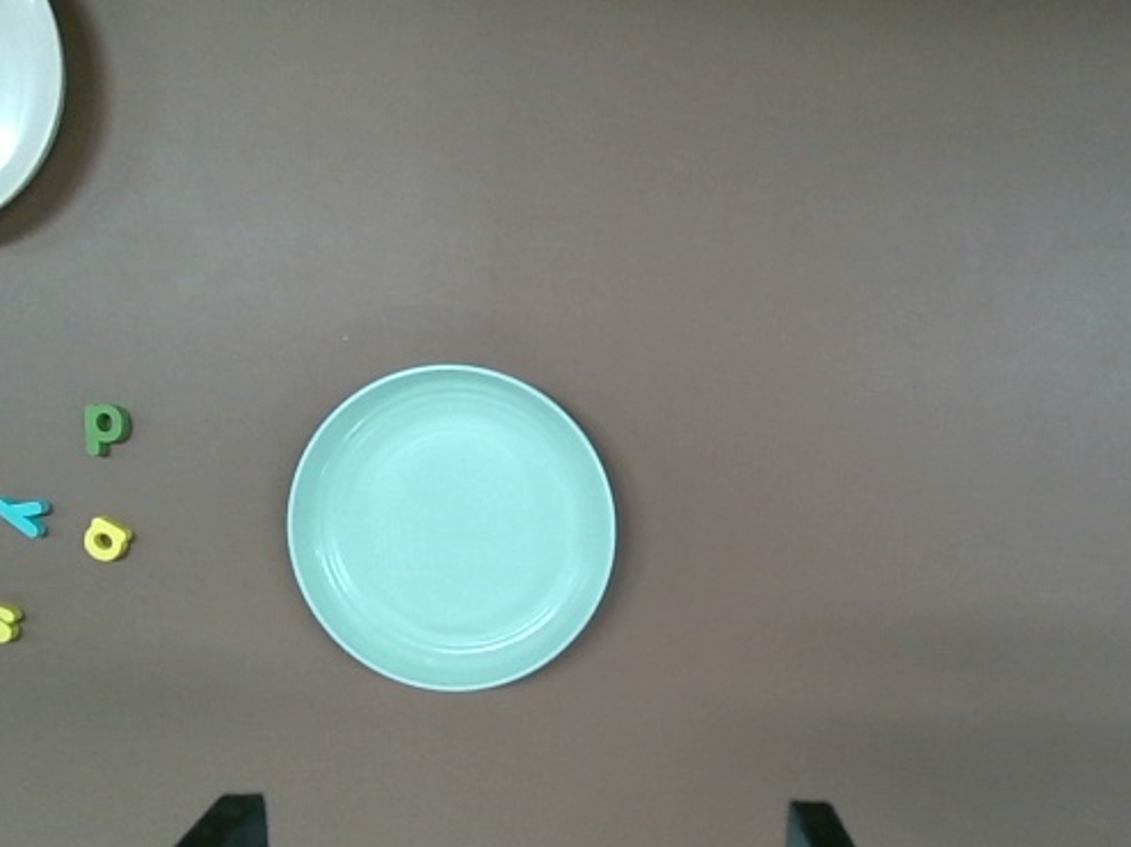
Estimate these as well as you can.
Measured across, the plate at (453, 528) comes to 7.8 inches.
